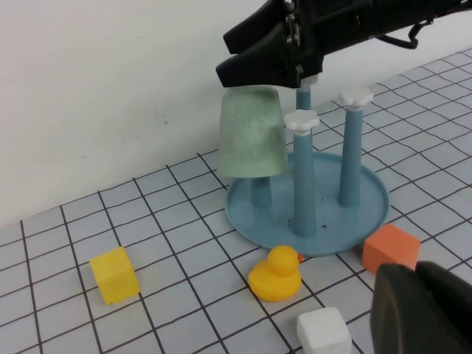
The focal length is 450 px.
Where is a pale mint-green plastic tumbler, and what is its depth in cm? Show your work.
Location: (252, 133)
Edges: (219, 132), (284, 132)
Apparent size = 284 - 219 = 65 px
Real size: about 7.1 cm
Distance = focal length * real size / apparent size = 450 * 7.1 / 65 = 49.2 cm
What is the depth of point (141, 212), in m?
0.575
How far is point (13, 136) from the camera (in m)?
0.540
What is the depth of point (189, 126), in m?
0.656
